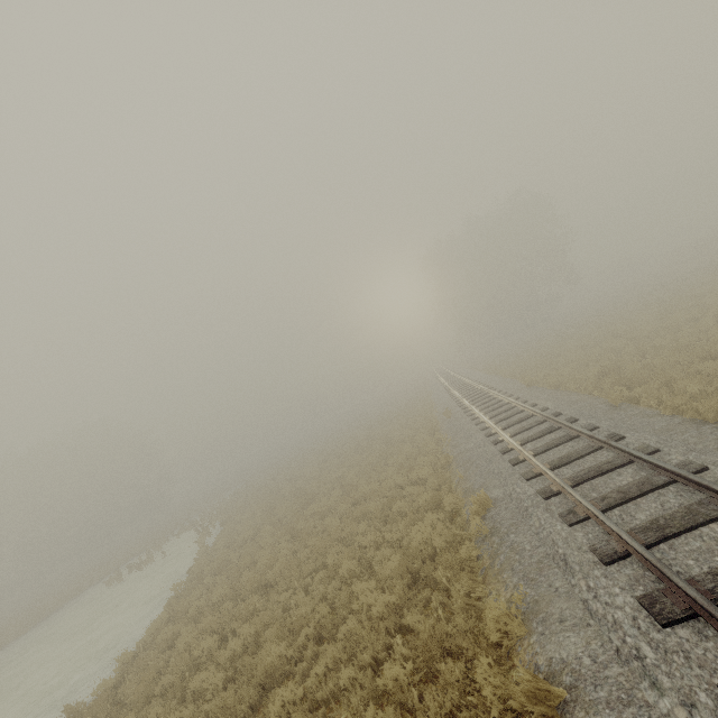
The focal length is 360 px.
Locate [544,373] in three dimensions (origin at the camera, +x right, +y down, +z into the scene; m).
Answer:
(10.93, 0.83, 21.12)

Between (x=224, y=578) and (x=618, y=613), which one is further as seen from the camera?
(x=224, y=578)

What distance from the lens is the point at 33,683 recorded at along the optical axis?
622 inches

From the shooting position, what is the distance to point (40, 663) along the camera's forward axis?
17969mm

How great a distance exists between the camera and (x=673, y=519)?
17.6 ft

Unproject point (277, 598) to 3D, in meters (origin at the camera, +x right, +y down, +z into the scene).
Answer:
(-2.37, 6.97, 10.45)

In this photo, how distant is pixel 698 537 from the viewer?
493cm

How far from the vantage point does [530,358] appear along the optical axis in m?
27.1

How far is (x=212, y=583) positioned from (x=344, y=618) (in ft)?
27.6

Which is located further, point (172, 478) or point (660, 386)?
point (172, 478)

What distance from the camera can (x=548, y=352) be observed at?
27.6 m

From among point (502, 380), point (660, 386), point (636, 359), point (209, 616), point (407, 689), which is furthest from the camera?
point (502, 380)

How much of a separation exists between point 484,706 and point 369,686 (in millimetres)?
2124

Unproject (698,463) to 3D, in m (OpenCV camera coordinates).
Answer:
(5.95, 1.84, 6.29)

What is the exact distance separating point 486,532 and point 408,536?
252cm

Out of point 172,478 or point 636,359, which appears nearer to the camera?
point 636,359

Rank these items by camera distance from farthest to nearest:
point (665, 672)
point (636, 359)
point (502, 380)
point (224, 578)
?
point (502, 380), point (636, 359), point (224, 578), point (665, 672)

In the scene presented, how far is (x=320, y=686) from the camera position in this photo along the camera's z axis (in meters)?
6.46

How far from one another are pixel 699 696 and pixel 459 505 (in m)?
6.89
